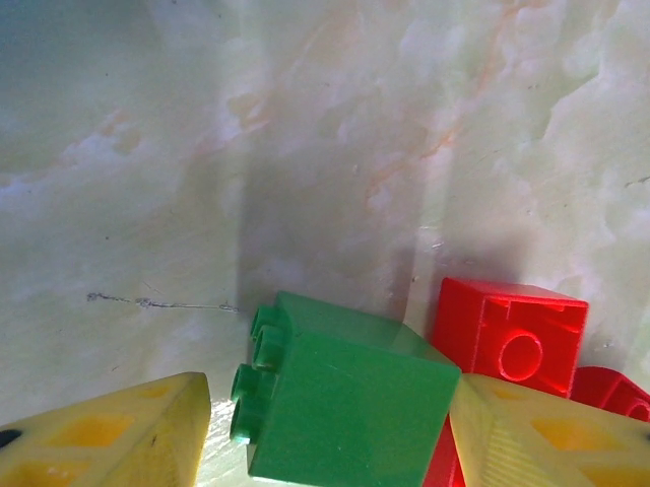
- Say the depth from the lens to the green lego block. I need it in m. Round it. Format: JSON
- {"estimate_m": 0.08}
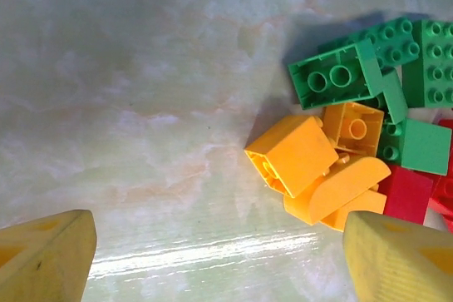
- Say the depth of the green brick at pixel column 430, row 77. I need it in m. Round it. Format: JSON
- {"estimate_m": 0.23}
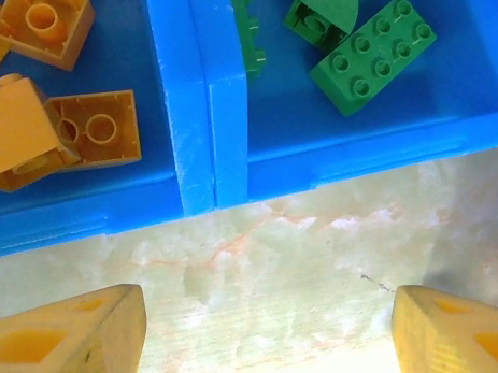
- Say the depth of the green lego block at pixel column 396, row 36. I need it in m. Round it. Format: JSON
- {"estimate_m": 0.22}
